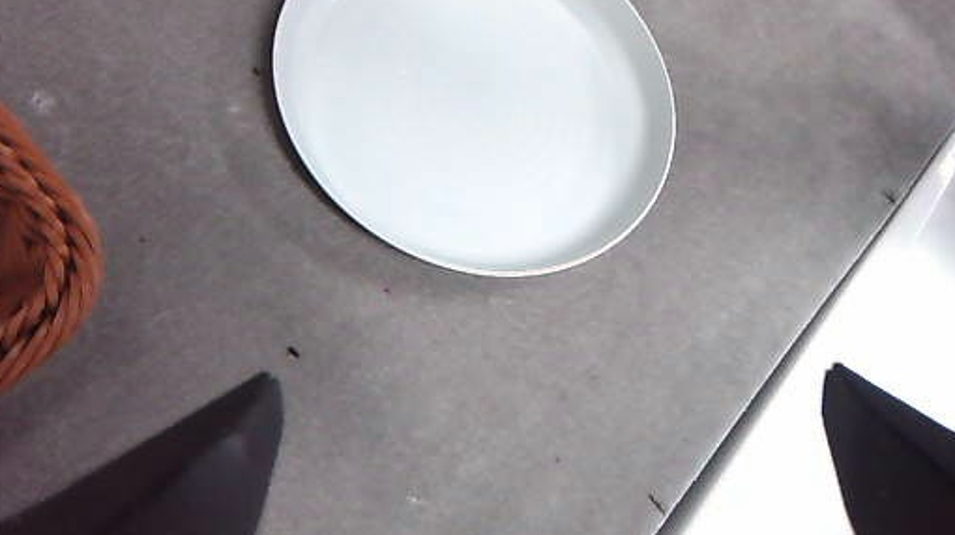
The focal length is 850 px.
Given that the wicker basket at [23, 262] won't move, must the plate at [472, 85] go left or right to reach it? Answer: left
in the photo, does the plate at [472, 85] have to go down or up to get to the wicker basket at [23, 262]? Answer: down
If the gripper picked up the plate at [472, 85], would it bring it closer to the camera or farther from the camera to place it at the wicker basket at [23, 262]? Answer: closer
